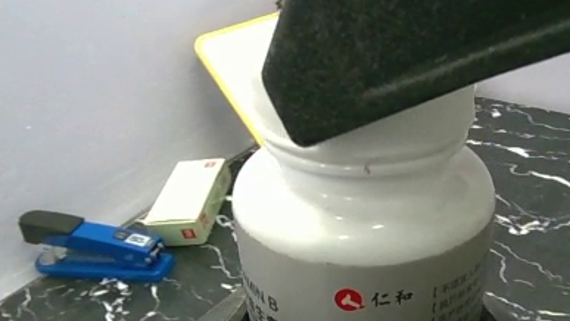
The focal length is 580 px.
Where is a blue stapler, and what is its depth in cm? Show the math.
Position in the image: (81, 251)
Edges: (24, 239), (173, 260)
Size in pixels = sqrt((173 - 24)^2 + (260 - 239)^2) = 150 px
Actual size ≈ 14.9 cm
Distance from the camera = focal length * actual size / size in pixels = 580 * 14.9 / 150 = 57.6 cm
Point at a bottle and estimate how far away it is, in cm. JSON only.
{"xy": [363, 228], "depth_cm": 9.3}
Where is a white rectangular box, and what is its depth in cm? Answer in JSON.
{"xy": [183, 215], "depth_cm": 56.7}
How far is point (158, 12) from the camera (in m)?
0.630
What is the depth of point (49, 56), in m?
0.557
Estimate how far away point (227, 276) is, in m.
0.536
